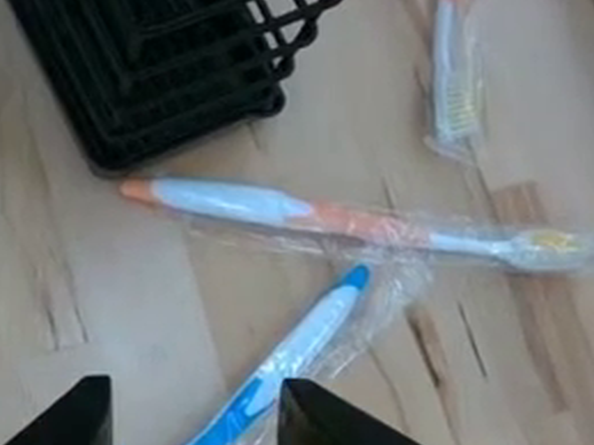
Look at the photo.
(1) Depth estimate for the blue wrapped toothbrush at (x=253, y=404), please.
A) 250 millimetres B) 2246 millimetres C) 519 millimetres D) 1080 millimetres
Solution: A
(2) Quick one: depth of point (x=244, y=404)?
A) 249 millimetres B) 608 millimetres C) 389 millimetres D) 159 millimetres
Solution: A
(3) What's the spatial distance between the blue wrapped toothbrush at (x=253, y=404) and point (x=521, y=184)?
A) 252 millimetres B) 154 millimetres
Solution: B
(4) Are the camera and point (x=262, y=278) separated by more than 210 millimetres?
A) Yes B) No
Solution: A
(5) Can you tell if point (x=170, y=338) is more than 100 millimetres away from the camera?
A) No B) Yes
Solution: B
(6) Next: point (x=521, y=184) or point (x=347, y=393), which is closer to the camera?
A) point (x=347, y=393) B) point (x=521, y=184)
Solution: A
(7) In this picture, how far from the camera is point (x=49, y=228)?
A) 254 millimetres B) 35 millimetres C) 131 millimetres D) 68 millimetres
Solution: A
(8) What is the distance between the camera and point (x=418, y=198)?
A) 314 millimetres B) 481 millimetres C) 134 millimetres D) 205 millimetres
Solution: A
